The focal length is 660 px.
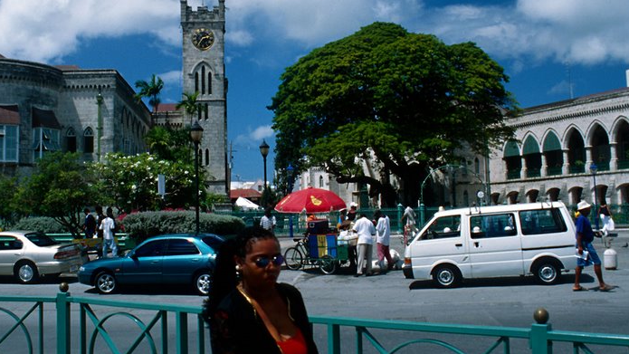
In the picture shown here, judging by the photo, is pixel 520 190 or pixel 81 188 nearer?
pixel 81 188

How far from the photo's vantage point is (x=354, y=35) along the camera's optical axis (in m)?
41.2

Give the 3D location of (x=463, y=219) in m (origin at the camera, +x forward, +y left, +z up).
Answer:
(15.08, -3.29, -0.94)

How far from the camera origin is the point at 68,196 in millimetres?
24437

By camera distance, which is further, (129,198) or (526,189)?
(526,189)

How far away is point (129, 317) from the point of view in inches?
197

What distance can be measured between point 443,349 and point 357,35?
37731mm

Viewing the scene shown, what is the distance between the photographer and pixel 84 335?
17.2ft

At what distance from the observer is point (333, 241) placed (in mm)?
18244

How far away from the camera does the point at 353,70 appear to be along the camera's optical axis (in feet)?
125

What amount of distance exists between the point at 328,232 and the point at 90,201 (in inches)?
445

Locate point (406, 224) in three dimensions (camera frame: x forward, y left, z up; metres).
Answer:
(25.09, -3.40, -1.77)

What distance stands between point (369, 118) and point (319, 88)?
3.34 m

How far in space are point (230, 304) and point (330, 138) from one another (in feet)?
113

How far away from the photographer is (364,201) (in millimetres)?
63731

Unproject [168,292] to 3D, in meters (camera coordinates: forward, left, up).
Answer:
(15.33, 3.40, -2.71)

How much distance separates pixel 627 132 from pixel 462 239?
150 feet

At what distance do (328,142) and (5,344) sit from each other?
103 feet

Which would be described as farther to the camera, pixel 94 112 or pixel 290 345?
pixel 94 112

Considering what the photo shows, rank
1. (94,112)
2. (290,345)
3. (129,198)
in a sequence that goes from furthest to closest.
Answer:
(94,112)
(129,198)
(290,345)

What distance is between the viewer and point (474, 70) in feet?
127

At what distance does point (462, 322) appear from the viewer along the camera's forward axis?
10510 millimetres

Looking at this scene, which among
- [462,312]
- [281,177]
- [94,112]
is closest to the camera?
[462,312]
